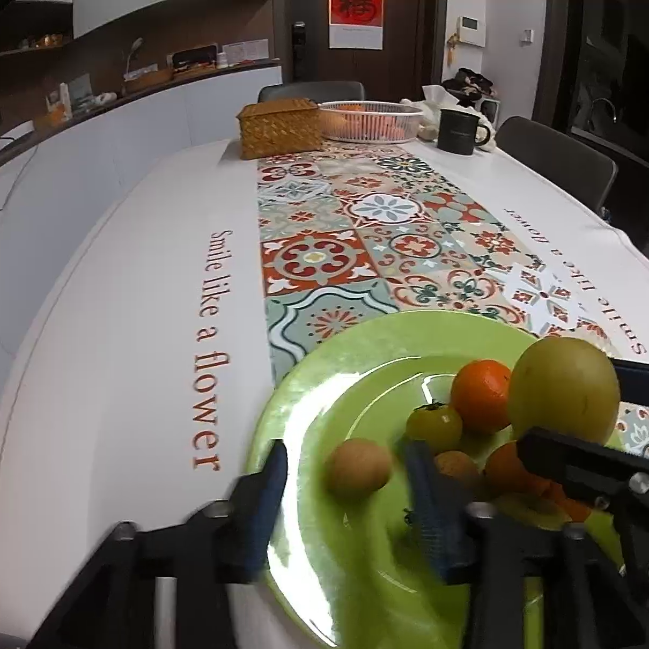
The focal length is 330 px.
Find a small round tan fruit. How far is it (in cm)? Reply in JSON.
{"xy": [359, 463], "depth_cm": 14.2}
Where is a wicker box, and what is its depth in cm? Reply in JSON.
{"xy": [279, 126], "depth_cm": 48.7}
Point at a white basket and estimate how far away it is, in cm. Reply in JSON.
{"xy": [374, 122], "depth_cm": 53.8}
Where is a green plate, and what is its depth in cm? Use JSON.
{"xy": [351, 572], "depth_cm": 12.8}
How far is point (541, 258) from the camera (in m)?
0.31
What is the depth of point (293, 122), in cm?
48.7
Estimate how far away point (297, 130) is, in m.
0.50
